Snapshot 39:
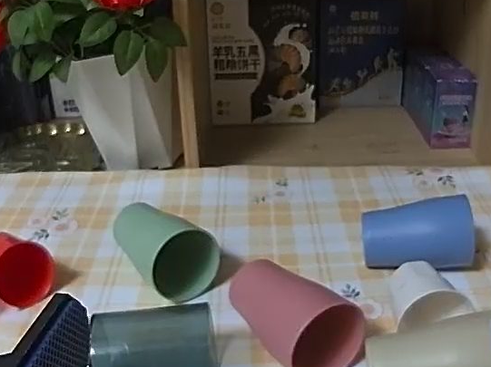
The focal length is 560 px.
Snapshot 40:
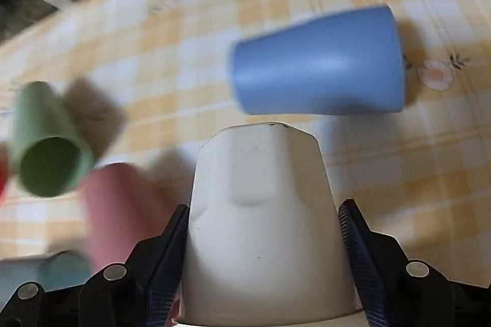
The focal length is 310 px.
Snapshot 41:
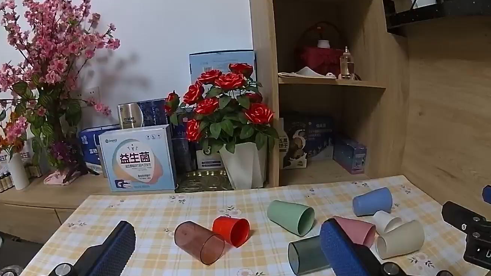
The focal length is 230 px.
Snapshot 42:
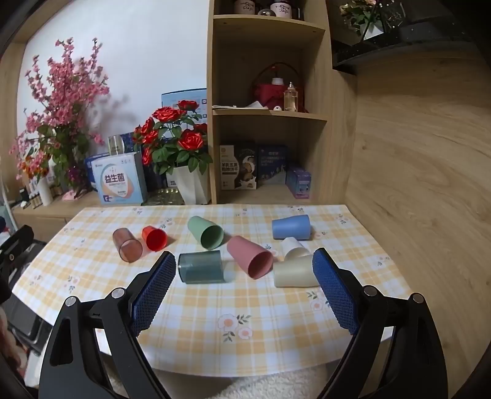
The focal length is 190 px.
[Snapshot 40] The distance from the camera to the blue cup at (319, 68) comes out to 18 centimeters.
